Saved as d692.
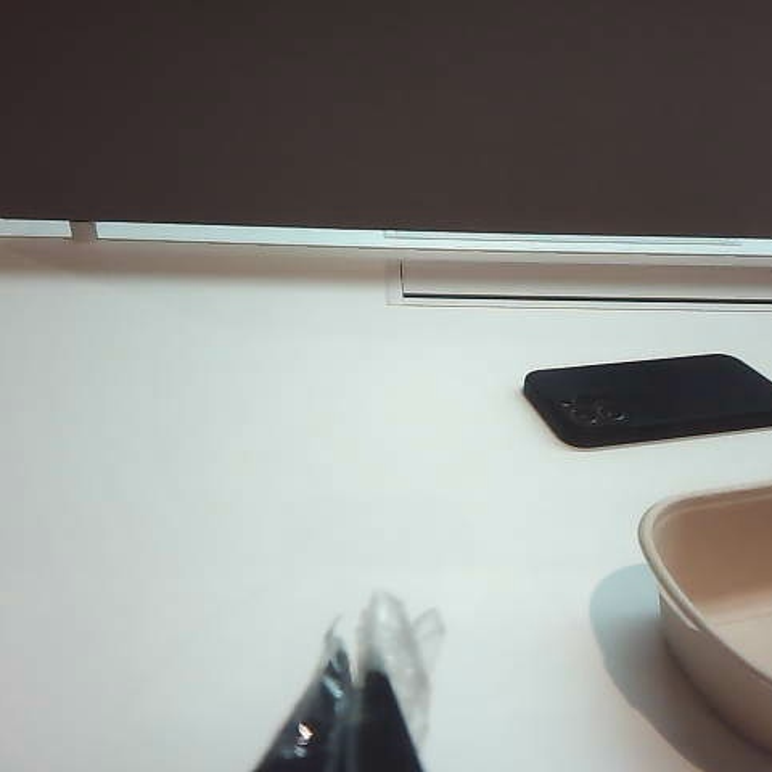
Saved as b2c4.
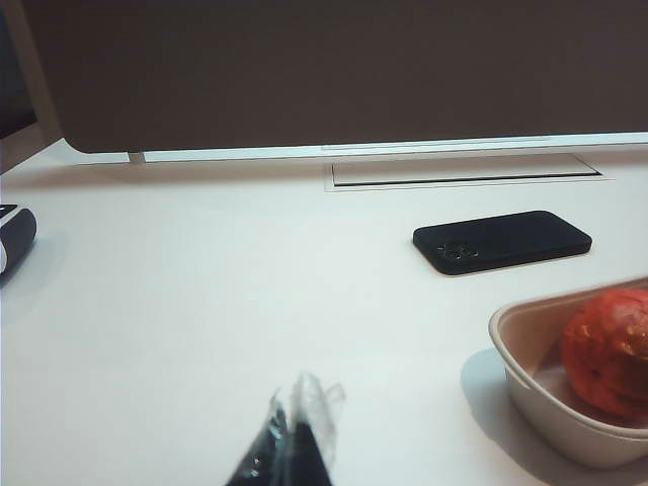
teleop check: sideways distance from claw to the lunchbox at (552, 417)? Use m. Right by 0.123 m
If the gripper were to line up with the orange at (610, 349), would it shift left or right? Right
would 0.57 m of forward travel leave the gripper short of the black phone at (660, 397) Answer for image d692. No
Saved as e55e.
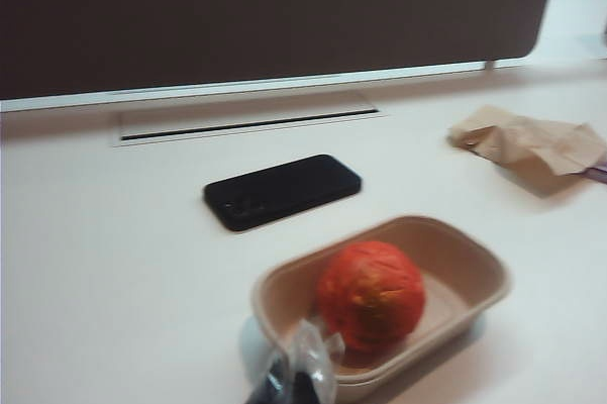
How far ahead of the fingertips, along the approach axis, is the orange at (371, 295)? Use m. Approximately 0.160 m
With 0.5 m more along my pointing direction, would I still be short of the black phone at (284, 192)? No
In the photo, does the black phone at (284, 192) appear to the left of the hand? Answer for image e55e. Yes
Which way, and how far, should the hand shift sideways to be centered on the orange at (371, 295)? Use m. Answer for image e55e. Right by 0.033 m
